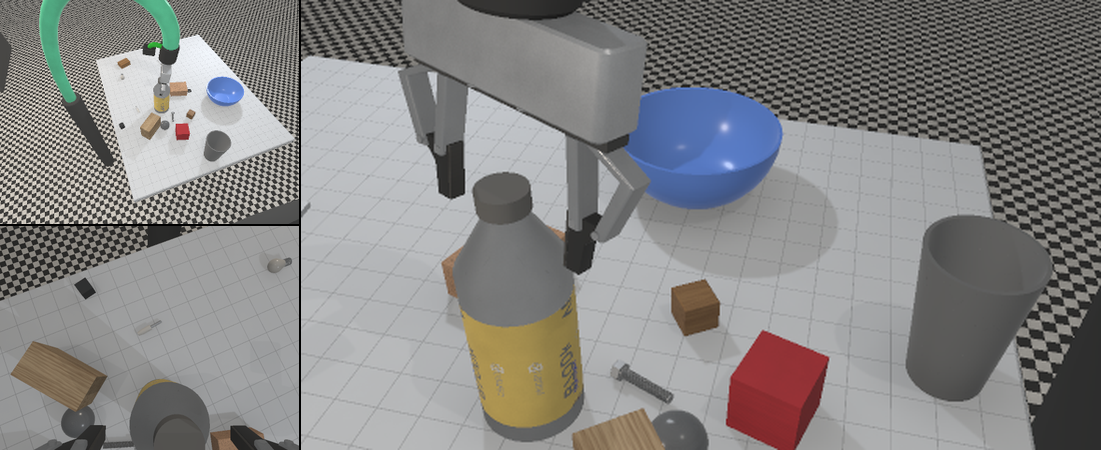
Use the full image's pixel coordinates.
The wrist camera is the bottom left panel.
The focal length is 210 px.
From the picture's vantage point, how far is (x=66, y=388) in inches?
9.07

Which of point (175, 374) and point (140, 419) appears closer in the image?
point (140, 419)

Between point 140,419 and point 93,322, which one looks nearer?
point 140,419

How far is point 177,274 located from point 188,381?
0.538 feet

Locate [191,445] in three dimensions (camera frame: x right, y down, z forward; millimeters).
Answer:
(24, 63, 120)

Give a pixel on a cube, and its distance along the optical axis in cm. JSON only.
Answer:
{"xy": [85, 288], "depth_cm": 29.8}

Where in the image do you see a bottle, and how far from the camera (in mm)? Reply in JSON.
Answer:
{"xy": [172, 426], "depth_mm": 121}

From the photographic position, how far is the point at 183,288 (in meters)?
0.319

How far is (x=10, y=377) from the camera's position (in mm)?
295

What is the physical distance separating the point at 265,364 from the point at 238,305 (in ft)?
0.317

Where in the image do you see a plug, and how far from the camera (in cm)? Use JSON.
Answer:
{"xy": [147, 328], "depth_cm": 30.0}

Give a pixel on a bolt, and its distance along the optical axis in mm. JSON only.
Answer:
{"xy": [118, 444], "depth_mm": 273}

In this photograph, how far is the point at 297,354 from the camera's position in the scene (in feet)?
0.996

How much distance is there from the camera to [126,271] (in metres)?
0.323

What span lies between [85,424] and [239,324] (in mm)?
253

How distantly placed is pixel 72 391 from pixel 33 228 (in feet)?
4.189

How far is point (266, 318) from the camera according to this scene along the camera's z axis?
1.025 ft

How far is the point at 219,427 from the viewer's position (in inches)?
11.25

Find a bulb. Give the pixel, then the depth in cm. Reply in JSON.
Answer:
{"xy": [278, 264], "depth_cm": 30.5}

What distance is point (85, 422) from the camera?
25.3cm

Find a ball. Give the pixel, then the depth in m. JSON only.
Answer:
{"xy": [77, 421], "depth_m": 0.249}

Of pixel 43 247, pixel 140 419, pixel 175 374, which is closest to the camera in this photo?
pixel 140 419

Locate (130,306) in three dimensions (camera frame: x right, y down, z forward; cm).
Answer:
(-2.8, -4.7, 31.4)
